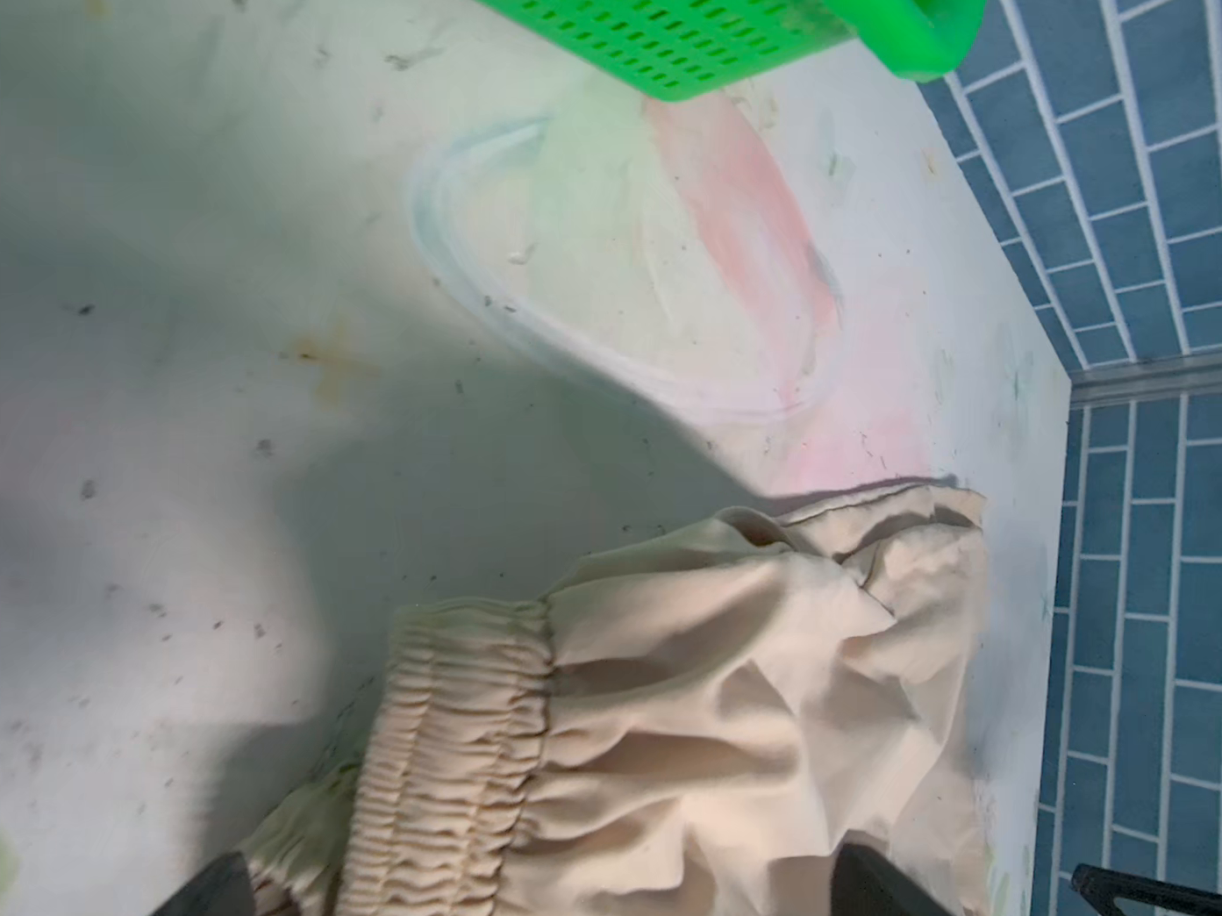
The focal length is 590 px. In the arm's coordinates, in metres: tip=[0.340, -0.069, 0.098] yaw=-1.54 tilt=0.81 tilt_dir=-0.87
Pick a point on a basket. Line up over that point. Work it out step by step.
Basket: at (679, 23)
Going straight down, the gripper lands at: (411, 782)
Error right in the picture ≈ 0.088 m
Error up in the picture ≈ 0.193 m
Picture right, in the arm's axes = (cos(yaw), sin(yaw)) = (cos(-1.54), sin(-1.54)) = (0.031, -1.000)
Picture up, in the arm's axes = (-sin(yaw), cos(yaw)) = (1.000, 0.031)
Move = error right * picture right + error up * picture up = 0.088 * (0.031, -1.000) + 0.193 * (1.000, 0.031) = (0.196, -0.082) m
New position = tip + move = (0.340, -0.069) + (0.196, -0.082) = (0.536, -0.151) m
Distance to move = sqrt(0.196^2 + (-0.082)^2) = 0.212 m
Already lined up (within 0.02 m)? 0.212 >= 0.02, so no
